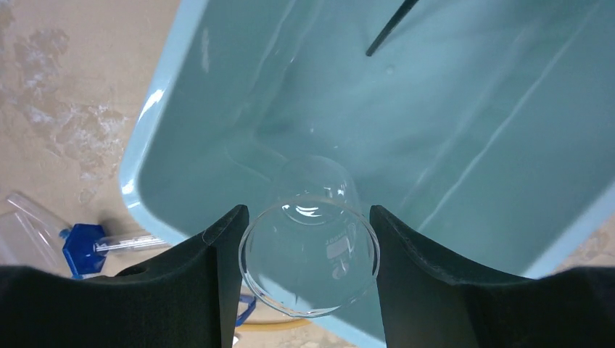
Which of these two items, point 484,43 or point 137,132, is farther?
point 484,43

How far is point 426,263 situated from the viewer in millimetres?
80

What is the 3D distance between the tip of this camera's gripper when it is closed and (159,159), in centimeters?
8.7

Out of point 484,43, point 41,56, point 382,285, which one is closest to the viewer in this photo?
point 382,285

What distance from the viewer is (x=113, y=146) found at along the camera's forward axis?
0.312m

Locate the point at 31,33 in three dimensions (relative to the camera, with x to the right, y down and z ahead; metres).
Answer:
(-0.258, -0.133, 0.285)

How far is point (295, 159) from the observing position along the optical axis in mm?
297

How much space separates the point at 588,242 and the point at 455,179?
14.9 centimetres

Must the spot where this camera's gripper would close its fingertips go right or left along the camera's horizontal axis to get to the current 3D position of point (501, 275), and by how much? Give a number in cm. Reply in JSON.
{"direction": "right", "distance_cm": 4.4}

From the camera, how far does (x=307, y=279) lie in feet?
0.434

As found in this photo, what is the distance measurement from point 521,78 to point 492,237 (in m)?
0.146

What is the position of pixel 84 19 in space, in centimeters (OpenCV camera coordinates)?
(-20.4, -14.2, 27.8)

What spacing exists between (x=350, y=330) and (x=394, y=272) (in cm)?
9.4

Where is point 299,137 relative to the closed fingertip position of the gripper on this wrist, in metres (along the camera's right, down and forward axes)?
(-0.012, -0.054, 0.141)

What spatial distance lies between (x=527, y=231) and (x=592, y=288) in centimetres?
17.0

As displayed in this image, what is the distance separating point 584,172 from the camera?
167mm

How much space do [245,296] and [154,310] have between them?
1.041 feet

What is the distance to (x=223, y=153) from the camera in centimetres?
25.3

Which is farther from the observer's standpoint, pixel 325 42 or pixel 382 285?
pixel 325 42

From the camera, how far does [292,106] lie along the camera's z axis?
11.08 inches

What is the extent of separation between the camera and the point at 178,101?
6.16 inches

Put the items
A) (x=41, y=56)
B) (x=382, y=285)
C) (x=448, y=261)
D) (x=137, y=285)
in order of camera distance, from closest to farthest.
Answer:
(x=137, y=285), (x=448, y=261), (x=382, y=285), (x=41, y=56)

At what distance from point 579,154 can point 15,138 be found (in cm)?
48.0

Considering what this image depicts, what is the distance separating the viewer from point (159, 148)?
6.46 inches

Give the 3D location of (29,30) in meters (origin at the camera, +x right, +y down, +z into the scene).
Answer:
(-0.259, -0.136, 0.285)

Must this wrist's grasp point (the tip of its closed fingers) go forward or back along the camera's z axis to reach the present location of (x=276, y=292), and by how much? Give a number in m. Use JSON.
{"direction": "back", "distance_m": 0.023}

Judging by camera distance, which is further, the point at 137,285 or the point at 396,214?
the point at 396,214
